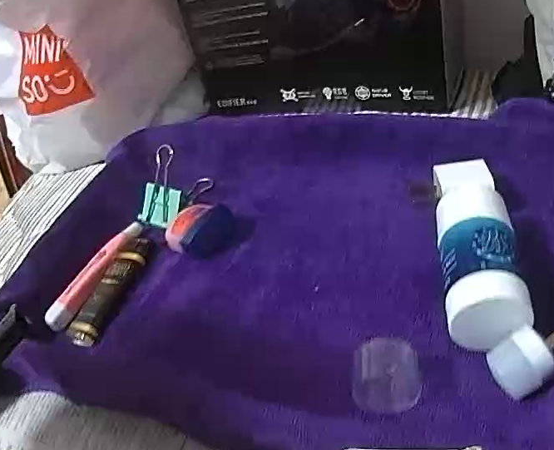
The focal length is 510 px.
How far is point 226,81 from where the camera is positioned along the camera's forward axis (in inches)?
17.16

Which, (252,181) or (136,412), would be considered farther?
(252,181)

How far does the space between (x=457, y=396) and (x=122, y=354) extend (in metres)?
0.18

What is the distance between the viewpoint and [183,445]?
8.45 inches

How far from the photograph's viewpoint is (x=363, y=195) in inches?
11.91

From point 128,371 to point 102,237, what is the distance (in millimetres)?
169

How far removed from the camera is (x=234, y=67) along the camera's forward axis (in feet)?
1.39

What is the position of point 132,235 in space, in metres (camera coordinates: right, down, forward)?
(-0.097, 0.004, 0.334)

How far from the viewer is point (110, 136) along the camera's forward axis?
1.474 feet

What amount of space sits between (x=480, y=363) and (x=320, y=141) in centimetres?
18.8

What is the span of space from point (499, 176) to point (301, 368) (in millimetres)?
159

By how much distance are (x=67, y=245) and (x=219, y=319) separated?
14.5cm

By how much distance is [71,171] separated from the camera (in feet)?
1.62

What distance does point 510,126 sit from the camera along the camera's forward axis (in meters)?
0.27

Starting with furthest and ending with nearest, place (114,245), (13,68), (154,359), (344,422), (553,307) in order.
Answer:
1. (13,68)
2. (114,245)
3. (154,359)
4. (553,307)
5. (344,422)

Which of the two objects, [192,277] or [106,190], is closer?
[192,277]

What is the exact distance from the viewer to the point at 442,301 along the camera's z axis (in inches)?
8.87

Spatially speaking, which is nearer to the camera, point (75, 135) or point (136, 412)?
point (136, 412)

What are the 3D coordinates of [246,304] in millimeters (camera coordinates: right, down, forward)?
(-16, 40, 263)

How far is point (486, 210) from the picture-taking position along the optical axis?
0.22m

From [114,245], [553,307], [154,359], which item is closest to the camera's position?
[553,307]

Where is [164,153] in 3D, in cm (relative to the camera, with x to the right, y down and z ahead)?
(-8.7, -5.7, 38.5)

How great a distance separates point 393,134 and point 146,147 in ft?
0.64
